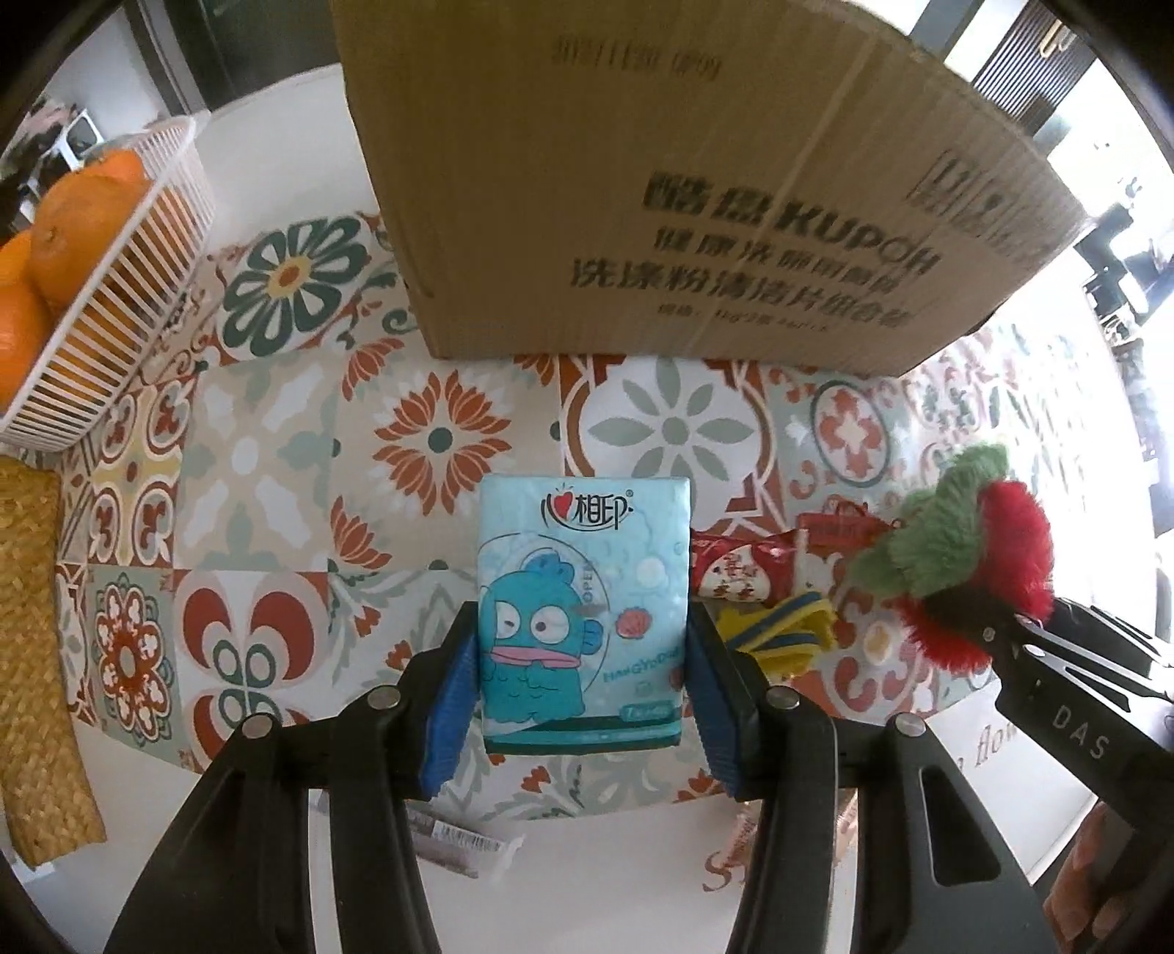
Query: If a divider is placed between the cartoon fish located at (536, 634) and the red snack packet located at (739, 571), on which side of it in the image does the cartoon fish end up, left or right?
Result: Left
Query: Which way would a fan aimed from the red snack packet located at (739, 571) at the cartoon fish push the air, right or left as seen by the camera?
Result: Left
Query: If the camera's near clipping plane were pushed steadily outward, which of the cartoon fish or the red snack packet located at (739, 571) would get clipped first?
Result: The cartoon fish
